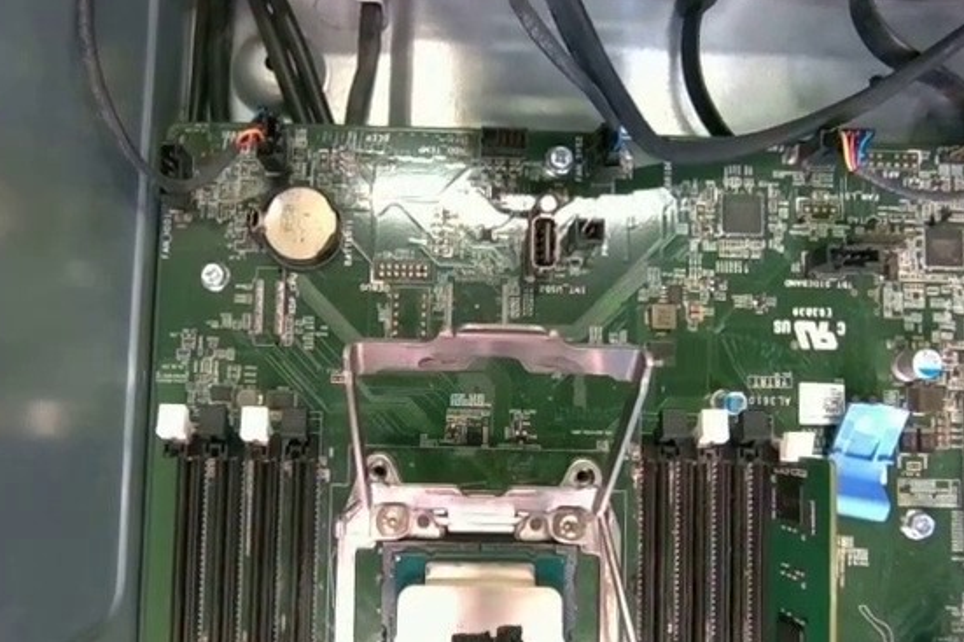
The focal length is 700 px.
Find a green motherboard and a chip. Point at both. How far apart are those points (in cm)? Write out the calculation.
Green motherboard: pixel (777, 293), depth ≈ 19.3 cm
Chip: pixel (945, 240), depth ≈ 19.4 cm
Offset across the image ≈ 5.1 cm
Depth offset = 19.4 - 19.3 = 0.1 cm
Total distance = sqrt(offset across the image^2 + depth offset^2) = sqrt(5.1^2 + 0.1^2) = 5.1 cm
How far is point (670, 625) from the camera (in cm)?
18.3
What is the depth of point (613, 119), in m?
0.16
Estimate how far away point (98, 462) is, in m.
0.17
